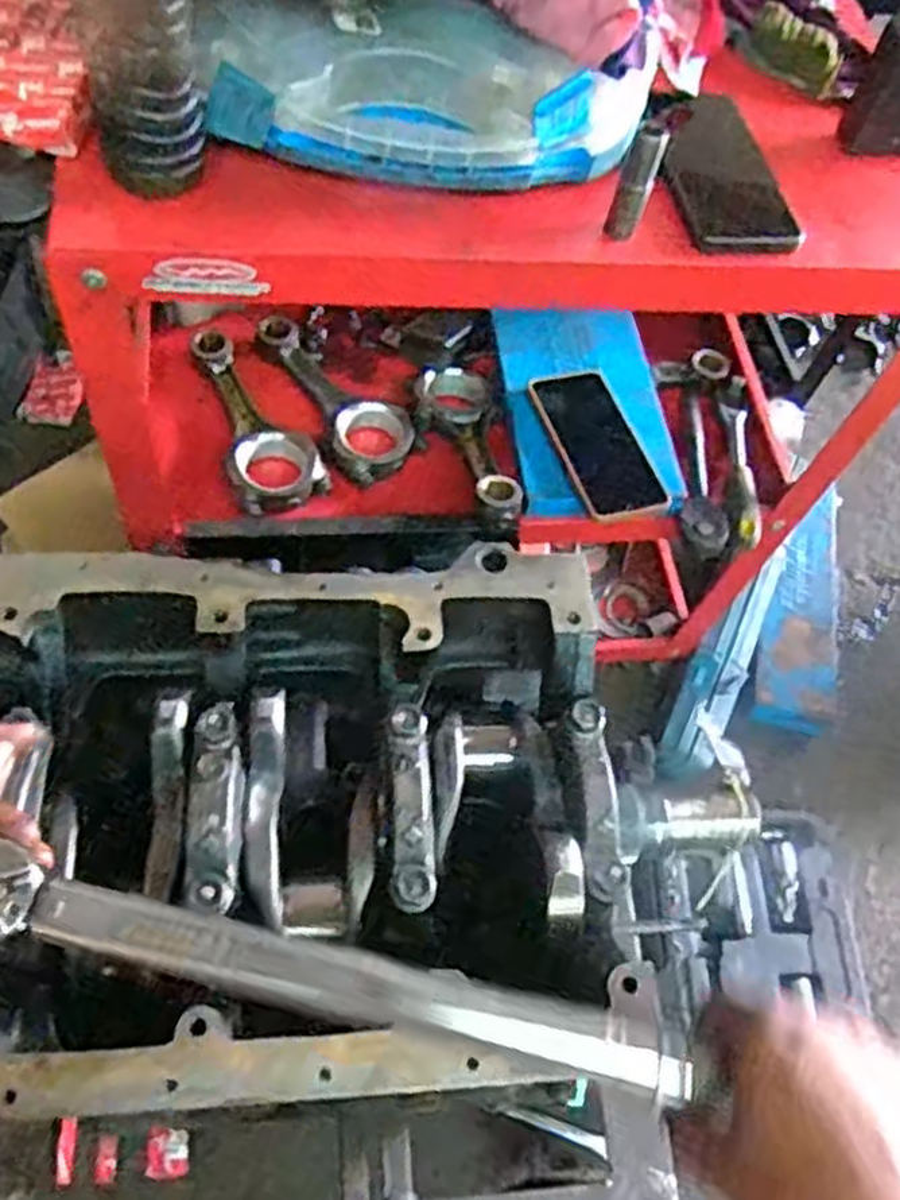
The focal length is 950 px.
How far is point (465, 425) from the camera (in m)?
0.869
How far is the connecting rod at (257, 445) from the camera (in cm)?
90.1
